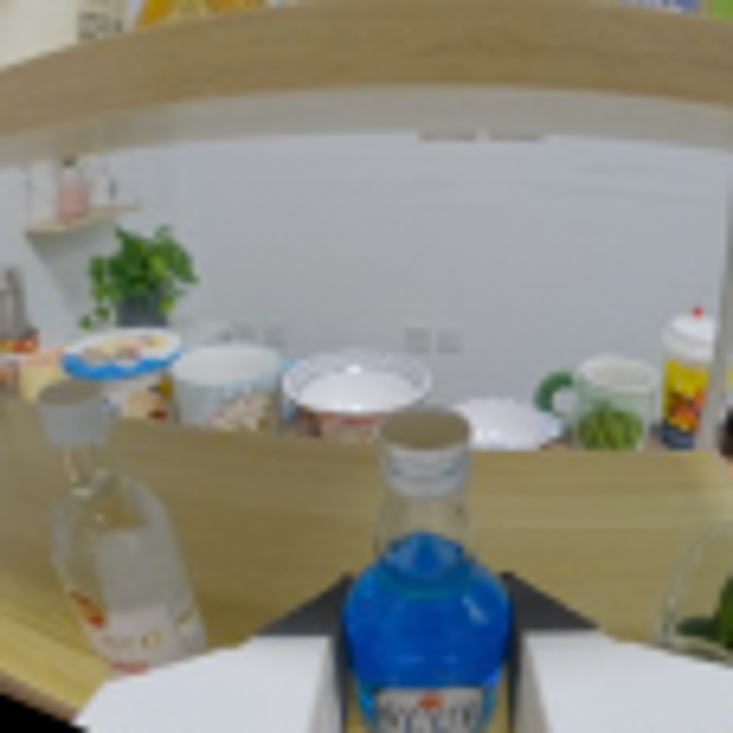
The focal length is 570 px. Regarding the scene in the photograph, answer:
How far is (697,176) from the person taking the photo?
1600 mm

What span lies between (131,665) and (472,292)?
1861mm

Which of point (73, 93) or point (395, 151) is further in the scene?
point (395, 151)

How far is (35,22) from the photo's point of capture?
0.084m

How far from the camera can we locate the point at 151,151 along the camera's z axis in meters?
1.772

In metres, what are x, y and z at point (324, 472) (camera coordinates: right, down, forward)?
(-0.021, 0.053, 0.275)

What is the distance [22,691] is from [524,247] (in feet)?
6.150

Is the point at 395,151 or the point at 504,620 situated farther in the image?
the point at 395,151

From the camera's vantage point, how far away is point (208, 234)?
202.1 cm

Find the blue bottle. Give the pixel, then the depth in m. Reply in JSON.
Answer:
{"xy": [427, 633], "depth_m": 0.112}

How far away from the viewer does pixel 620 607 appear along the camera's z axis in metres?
0.175

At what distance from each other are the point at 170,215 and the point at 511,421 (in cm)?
178.5

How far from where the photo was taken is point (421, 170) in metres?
1.792

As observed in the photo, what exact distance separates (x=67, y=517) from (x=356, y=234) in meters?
1.859

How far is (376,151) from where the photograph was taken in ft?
5.888

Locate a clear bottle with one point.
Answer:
[112, 556]

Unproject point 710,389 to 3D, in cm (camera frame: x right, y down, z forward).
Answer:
(17.9, 1.6, 25.6)

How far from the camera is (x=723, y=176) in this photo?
1577mm

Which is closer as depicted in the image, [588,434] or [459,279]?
[588,434]
